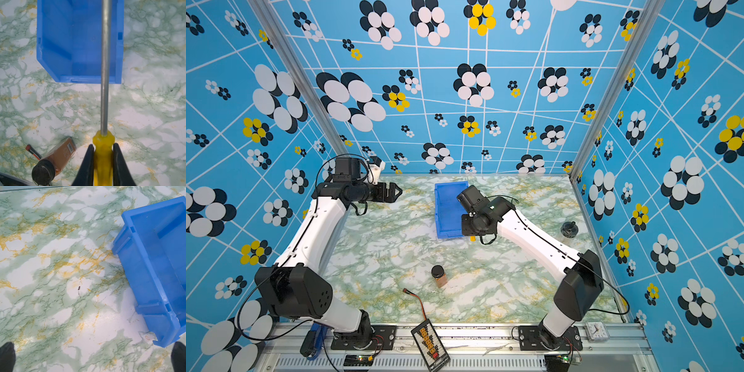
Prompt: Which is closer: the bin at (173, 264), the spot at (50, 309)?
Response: The spot at (50, 309).

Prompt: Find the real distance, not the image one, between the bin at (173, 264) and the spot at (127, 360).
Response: Approx. 23.8 cm.

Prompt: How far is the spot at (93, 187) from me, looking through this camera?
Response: Approx. 41.4 cm.

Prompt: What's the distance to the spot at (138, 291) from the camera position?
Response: Approx. 35.1 cm.

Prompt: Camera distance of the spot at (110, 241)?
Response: Approx. 39.4 cm.

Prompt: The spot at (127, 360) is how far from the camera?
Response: Approx. 35.1 cm.

